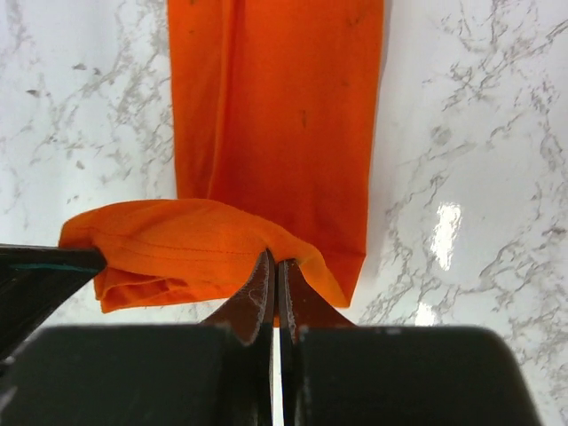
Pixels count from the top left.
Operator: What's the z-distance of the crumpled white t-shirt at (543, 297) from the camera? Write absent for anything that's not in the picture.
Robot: absent
Operator: What depth would a depth sensor at the camera report for the orange t-shirt at (274, 106)? Write absent for anything that's not in the picture.
Robot: 25.4cm
